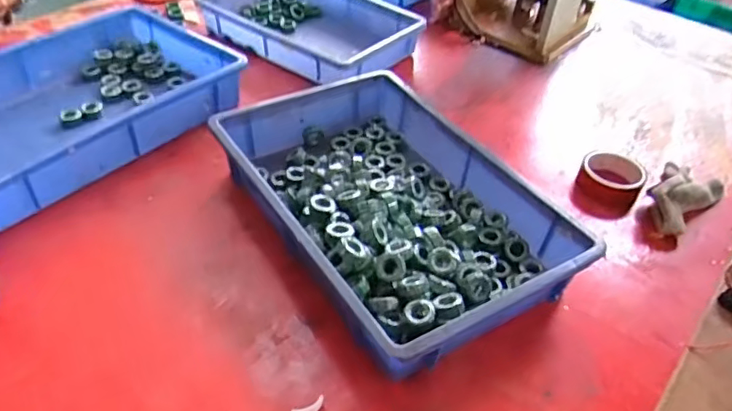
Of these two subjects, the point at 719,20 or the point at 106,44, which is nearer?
the point at 106,44

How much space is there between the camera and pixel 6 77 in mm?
855

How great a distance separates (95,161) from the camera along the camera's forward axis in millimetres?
719

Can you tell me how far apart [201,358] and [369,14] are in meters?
0.773

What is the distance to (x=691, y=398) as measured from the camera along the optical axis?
546 mm

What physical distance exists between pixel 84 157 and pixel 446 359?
508mm

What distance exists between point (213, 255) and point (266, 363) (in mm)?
176

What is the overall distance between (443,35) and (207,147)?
2.004 ft

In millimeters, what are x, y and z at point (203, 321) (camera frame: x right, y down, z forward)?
(-173, 125, 579)

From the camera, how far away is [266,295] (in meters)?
0.621

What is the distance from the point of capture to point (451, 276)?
59.3 centimetres

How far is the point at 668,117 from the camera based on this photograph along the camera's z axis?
0.979m

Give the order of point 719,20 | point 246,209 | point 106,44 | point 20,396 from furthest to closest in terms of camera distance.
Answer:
point 719,20, point 106,44, point 246,209, point 20,396

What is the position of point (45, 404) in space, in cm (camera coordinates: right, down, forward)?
(-30.1, 18.7, 50.3)

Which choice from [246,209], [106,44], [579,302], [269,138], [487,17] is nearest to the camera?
[579,302]

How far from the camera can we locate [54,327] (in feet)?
1.858

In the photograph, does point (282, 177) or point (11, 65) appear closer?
point (282, 177)

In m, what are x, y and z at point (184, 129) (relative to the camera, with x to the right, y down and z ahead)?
(-0.270, -0.111, 0.834)

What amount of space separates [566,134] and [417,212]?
0.436 meters

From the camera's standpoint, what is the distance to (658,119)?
3.122 ft

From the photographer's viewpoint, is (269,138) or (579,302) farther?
(269,138)

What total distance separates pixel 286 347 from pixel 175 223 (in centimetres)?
24.2

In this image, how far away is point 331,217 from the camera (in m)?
0.640
